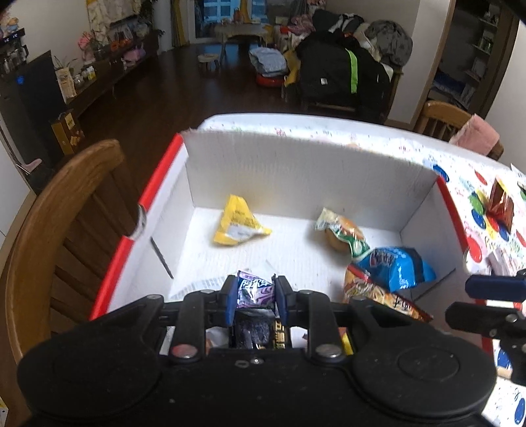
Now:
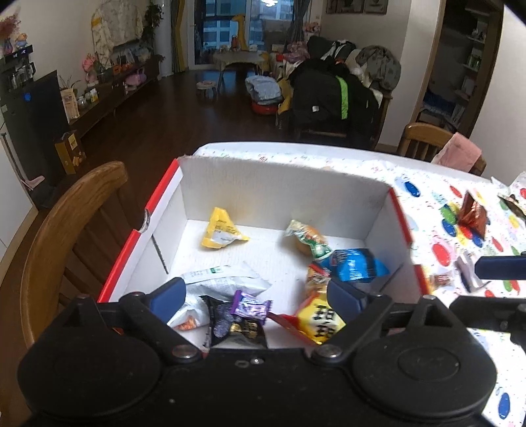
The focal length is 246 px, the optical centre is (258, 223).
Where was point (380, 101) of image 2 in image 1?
[390, 76]
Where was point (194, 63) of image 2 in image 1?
[195, 36]
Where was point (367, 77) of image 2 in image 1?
[377, 51]
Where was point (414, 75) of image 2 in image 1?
[425, 52]
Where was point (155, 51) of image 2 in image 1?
[154, 25]
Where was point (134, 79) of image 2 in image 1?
[133, 55]
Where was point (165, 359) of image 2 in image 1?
on the gripper
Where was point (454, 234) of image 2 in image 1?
[484, 226]
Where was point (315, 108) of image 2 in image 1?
[323, 81]
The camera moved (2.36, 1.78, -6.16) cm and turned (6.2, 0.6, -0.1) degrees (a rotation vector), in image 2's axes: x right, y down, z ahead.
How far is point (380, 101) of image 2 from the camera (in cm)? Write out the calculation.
Match in image 1: (390, 76)
Lens distortion: too large to triangulate
Depth by eye ≈ 164.1 cm
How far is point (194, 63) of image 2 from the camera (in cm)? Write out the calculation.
Match in image 1: (195, 36)
Lens distortion: too large to triangulate
Depth by eye ≈ 383.3 cm
